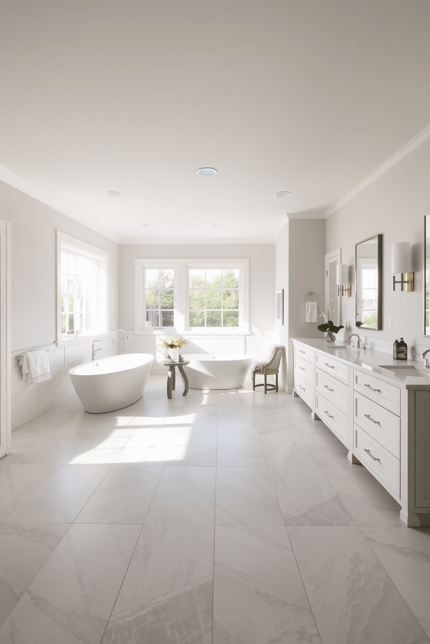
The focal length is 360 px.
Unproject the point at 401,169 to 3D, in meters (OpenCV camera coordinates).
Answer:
(1.65, -1.35, 3.16)

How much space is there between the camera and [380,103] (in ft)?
7.93

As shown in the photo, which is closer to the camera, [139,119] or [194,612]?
[194,612]

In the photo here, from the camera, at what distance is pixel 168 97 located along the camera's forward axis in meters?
2.37

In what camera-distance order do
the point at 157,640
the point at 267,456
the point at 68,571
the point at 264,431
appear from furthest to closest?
the point at 264,431
the point at 267,456
the point at 68,571
the point at 157,640

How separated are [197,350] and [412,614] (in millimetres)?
5652

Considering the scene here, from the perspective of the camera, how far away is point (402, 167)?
3.14 m

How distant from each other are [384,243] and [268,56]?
2.14 m

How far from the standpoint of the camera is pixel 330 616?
1476 millimetres

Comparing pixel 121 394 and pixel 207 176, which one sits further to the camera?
pixel 121 394

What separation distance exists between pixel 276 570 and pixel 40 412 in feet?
11.6

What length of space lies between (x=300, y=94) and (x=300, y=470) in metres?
2.71

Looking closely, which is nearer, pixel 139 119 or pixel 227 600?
pixel 227 600

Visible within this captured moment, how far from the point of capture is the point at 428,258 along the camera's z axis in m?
2.75

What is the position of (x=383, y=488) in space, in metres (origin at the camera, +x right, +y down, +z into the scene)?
(1.20, 1.18, 2.54)

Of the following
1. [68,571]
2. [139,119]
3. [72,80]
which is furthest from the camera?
[139,119]

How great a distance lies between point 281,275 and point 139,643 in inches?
214

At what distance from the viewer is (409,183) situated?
9.98 feet

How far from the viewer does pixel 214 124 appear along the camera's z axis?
107 inches

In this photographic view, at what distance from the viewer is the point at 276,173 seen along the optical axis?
371 cm

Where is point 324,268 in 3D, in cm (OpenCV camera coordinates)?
(162, -80, 530)

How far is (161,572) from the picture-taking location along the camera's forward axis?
171 cm

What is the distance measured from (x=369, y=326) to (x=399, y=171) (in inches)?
59.7
